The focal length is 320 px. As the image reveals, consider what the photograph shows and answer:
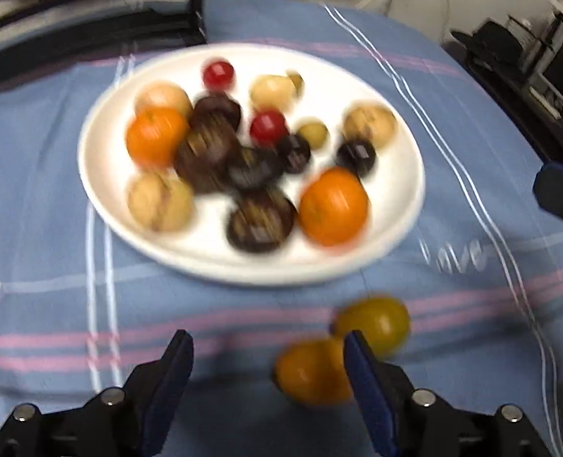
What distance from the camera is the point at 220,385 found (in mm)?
150

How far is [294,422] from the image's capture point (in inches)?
5.75

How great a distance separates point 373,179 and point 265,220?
11.0 centimetres

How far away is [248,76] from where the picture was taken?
0.928 feet

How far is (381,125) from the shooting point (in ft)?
0.78

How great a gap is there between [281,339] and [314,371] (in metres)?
0.04

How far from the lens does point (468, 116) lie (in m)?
0.33

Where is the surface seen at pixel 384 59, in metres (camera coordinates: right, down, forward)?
(0.137, -0.226, 0.363)

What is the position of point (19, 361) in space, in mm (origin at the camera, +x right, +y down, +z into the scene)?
(-154, 75, 128)

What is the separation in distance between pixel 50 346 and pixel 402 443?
18.3 cm

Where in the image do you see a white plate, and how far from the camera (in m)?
(390, 231), 0.183 m

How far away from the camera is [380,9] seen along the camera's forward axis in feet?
2.86

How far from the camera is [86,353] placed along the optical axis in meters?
0.14

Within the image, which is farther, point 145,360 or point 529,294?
point 529,294

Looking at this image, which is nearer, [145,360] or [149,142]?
[145,360]

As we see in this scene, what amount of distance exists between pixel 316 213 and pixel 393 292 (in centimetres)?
7.7

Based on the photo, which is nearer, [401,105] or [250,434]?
[250,434]

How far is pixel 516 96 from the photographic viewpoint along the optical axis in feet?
2.65
